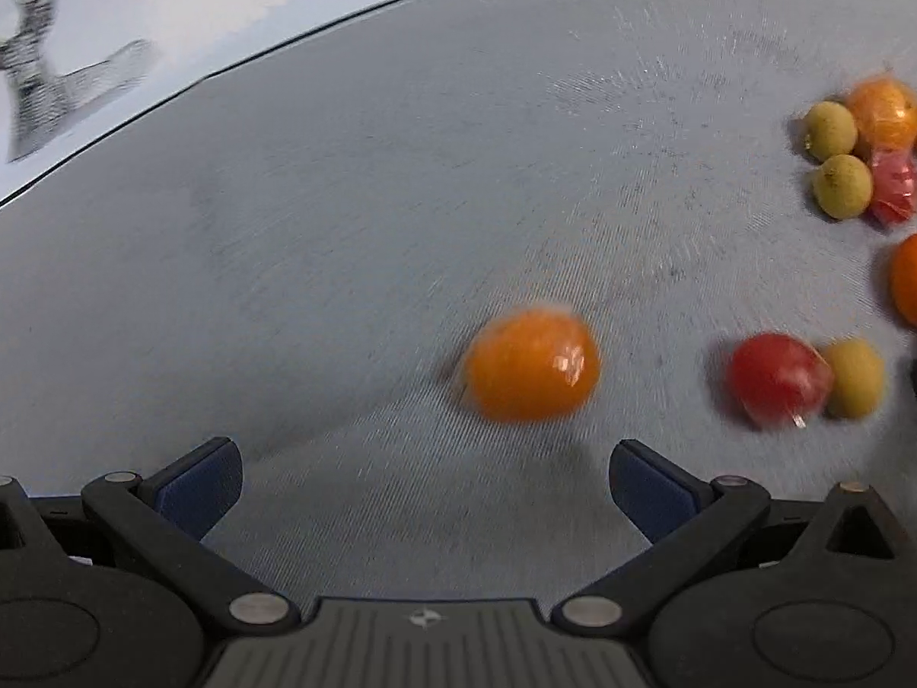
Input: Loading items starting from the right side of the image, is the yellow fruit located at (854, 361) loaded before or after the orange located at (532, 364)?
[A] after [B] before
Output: B
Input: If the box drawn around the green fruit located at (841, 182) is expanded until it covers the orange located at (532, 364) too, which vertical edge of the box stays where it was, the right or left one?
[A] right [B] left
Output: A
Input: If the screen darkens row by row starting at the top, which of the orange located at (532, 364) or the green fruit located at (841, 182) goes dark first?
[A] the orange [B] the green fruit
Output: B
